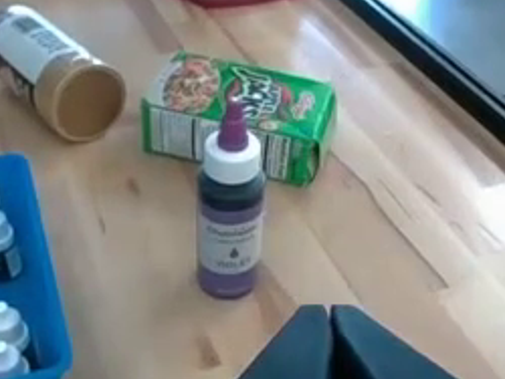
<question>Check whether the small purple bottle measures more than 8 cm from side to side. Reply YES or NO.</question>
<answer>NO</answer>
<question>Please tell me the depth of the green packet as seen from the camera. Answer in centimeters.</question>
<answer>around 45 cm</answer>
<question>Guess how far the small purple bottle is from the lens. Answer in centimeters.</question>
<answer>around 32 cm</answer>
